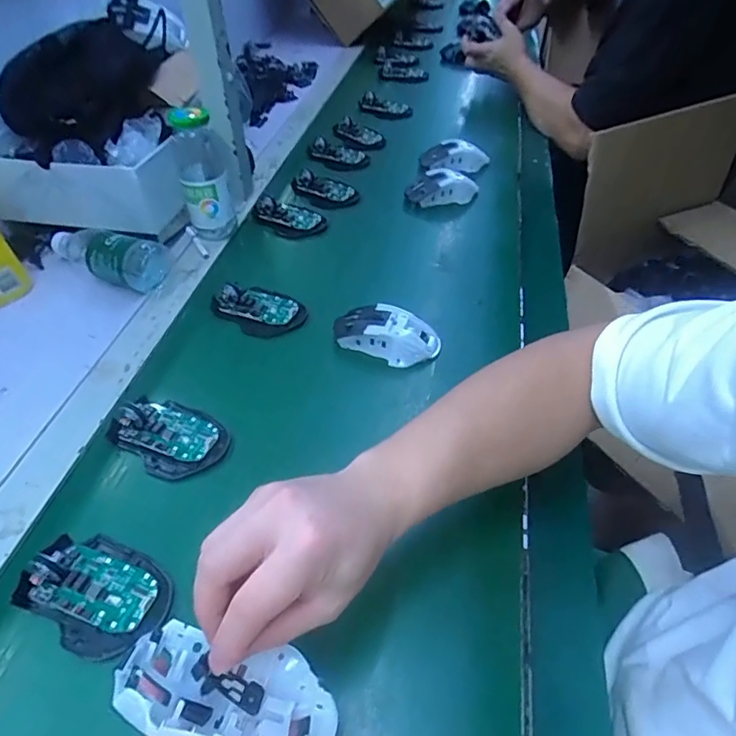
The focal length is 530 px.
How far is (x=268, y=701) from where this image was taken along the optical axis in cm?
29.6

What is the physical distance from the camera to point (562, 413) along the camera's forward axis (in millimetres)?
371

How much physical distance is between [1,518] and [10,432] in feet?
0.318

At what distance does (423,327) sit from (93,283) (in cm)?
42.2

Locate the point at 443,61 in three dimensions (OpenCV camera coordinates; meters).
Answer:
(0.183, -0.741, 1.275)

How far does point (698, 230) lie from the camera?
32.47 inches

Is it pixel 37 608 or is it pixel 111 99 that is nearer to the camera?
pixel 37 608

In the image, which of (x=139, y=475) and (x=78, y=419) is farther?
(x=78, y=419)

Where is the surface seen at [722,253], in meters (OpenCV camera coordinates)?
(0.559, -0.180, 0.833)

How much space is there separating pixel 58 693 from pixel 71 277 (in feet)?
1.632

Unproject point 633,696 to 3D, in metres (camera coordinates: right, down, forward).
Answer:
(0.185, 0.229, 0.367)

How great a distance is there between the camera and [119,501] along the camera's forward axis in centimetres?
45.6

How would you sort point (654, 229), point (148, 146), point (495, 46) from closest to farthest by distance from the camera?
point (148, 146) → point (654, 229) → point (495, 46)

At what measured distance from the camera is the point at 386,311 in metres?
0.572

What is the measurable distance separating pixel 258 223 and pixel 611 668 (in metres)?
0.671

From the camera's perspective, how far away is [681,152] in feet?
2.659

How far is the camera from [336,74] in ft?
4.035

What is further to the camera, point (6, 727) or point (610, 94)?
point (610, 94)

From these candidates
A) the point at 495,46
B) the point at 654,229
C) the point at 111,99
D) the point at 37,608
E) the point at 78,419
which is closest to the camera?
the point at 37,608

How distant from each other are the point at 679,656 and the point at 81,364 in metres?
0.605

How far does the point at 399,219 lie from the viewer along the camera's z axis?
78.5 centimetres

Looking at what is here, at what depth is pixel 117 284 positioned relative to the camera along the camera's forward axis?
0.653m

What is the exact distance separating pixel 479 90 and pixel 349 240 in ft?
1.895
